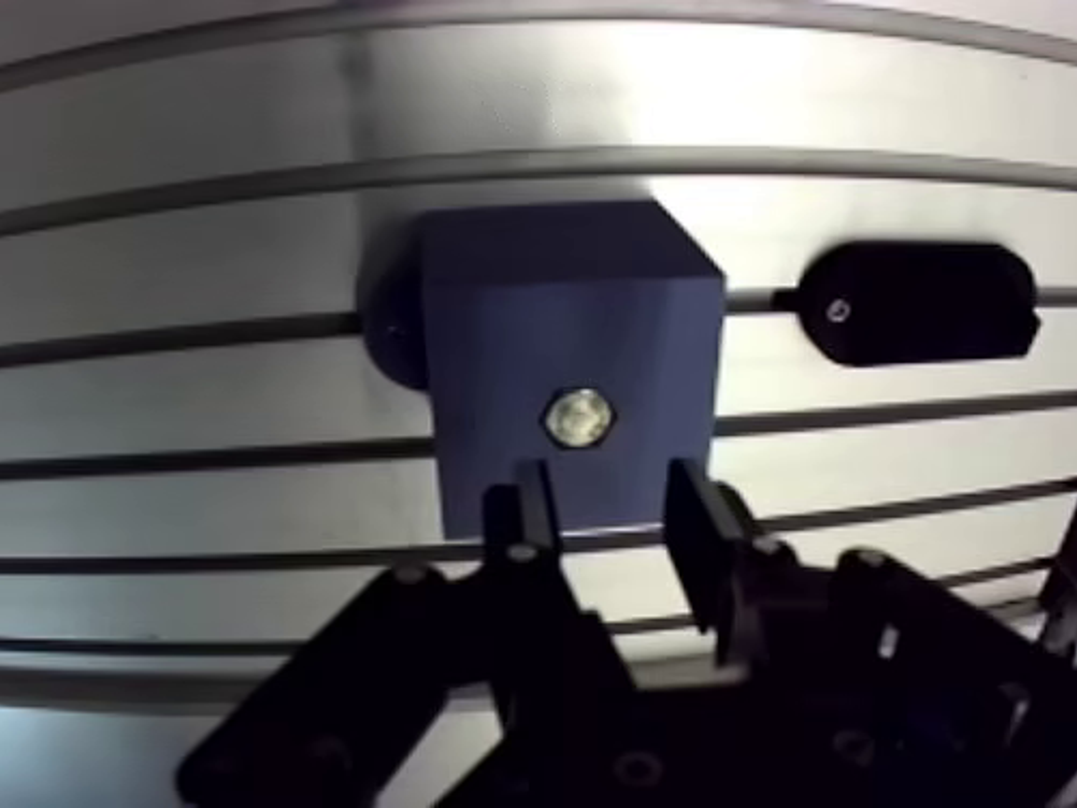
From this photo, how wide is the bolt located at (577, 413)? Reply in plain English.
The real width of the bolt located at (577, 413) is roughly 16 mm.

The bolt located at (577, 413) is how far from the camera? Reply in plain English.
The bolt located at (577, 413) lies at roughly 208 mm from the camera.

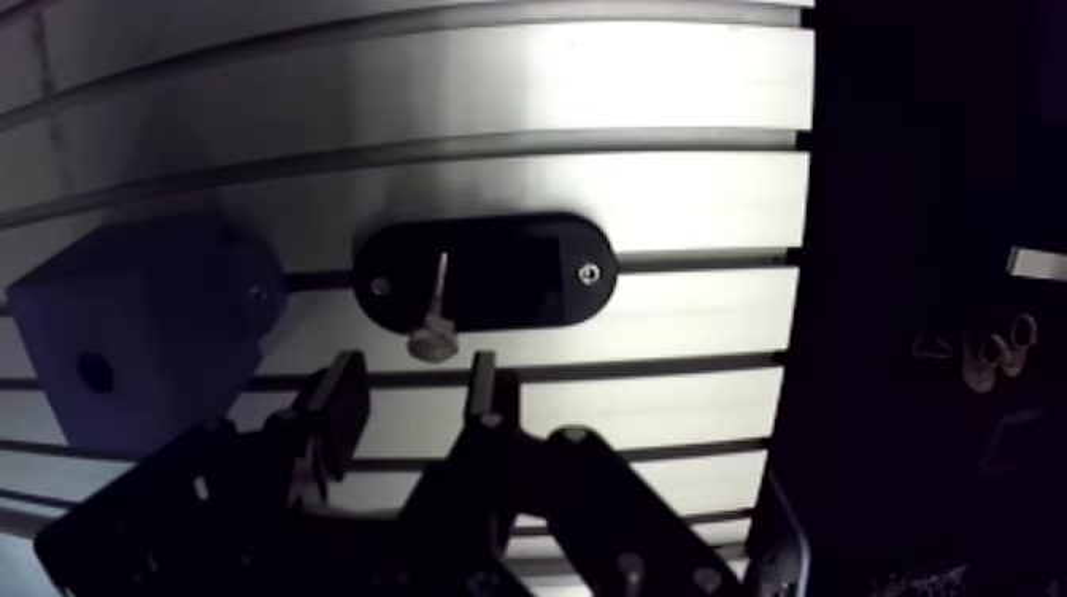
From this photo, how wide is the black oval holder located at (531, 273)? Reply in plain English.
The real width of the black oval holder located at (531, 273) is roughly 43 mm.

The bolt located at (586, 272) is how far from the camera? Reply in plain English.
The bolt located at (586, 272) lies at roughly 230 mm from the camera.

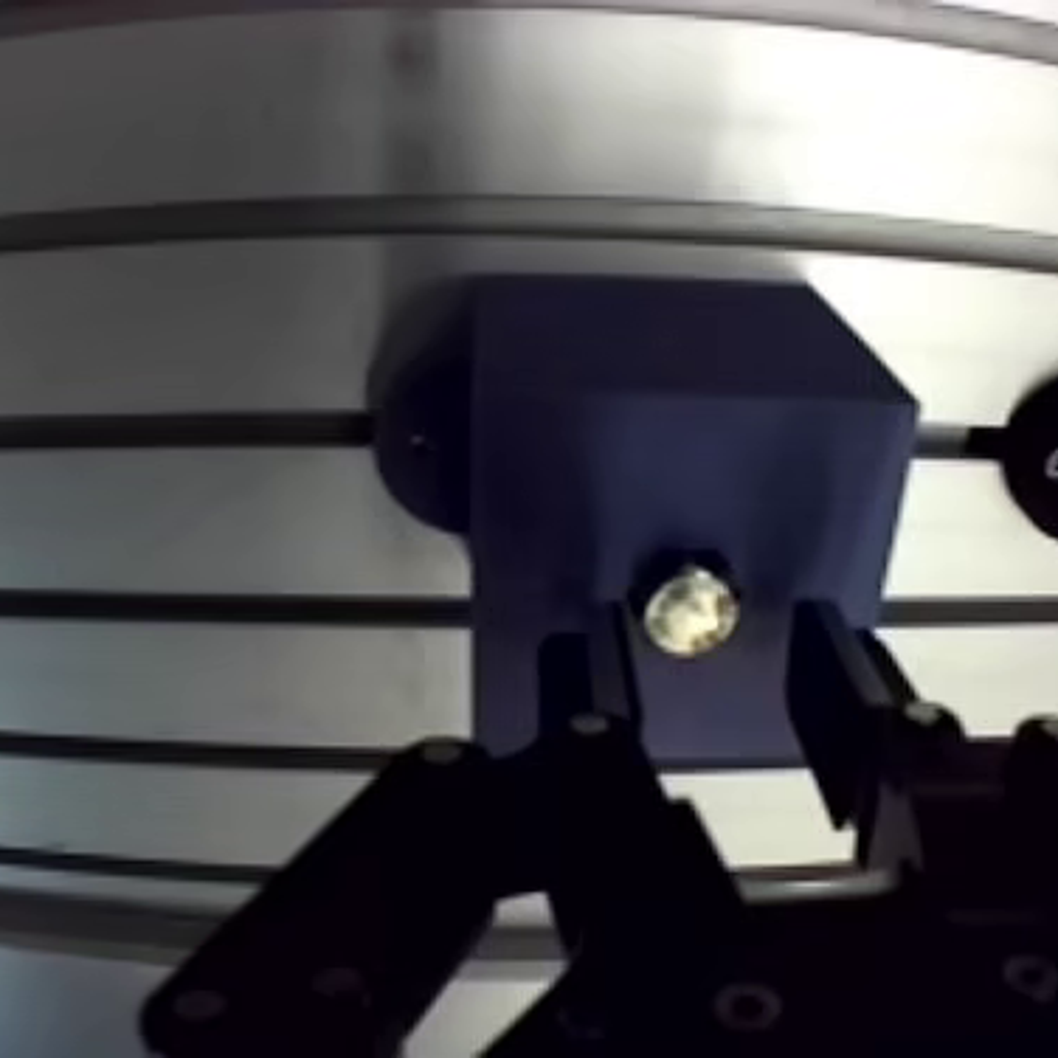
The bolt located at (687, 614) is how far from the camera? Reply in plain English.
The bolt located at (687, 614) lies at roughly 179 mm from the camera.

